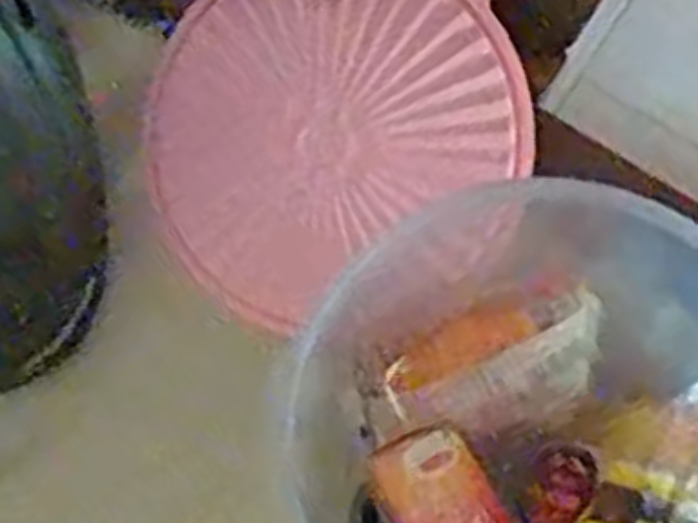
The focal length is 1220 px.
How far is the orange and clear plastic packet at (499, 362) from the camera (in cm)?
55.3
